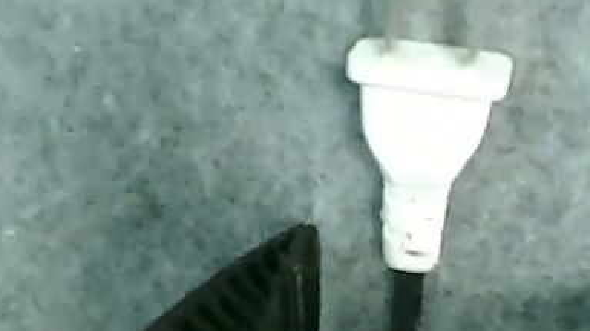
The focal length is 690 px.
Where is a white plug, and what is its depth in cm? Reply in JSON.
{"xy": [429, 95], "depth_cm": 11.2}
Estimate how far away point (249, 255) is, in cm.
11.1
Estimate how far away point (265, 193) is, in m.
0.13
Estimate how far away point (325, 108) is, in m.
0.12
